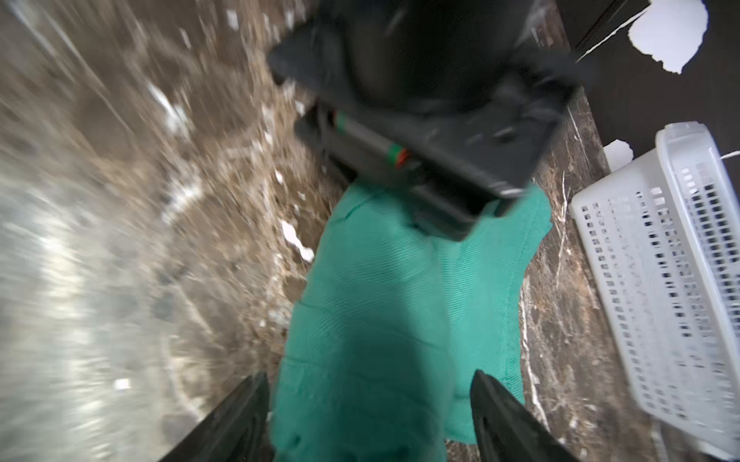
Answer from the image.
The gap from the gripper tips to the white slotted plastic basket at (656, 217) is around 13.1 in.
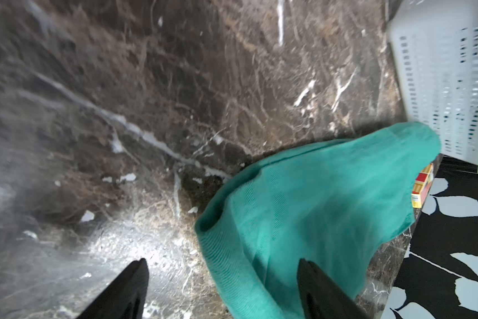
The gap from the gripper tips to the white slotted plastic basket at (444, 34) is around 13.2 in.
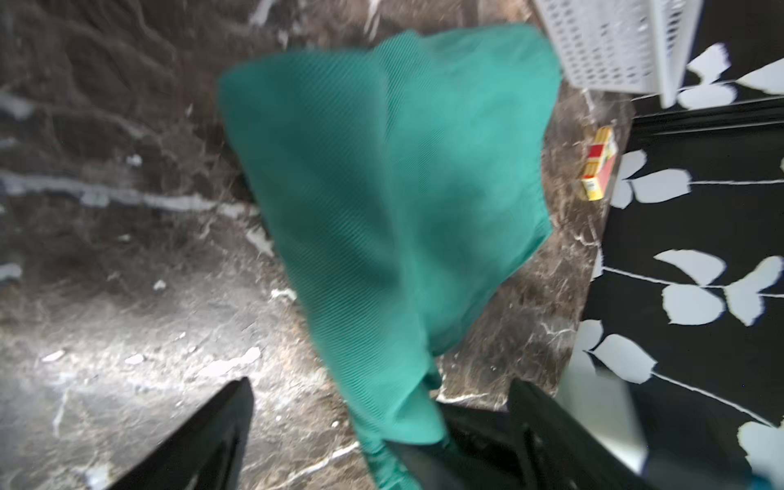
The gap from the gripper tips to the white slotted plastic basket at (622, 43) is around 14.0 in.
